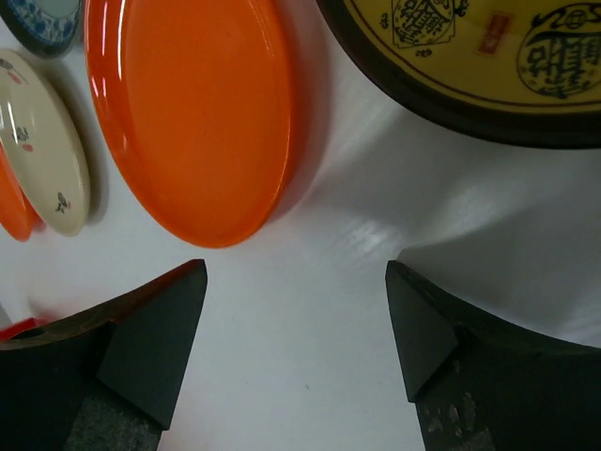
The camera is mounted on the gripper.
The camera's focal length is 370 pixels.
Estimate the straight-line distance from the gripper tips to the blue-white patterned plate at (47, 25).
9.6 inches in a straight line.
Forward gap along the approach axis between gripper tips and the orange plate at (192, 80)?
Roughly 3.6 inches ahead of the tips.
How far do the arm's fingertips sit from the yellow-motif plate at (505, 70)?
Around 3.9 inches, I'd say.
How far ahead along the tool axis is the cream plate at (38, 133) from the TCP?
Around 7.4 inches to go.
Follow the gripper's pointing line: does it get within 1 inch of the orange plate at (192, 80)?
nope
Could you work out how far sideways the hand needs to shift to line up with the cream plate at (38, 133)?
Estimate: 9.3 inches to the left.
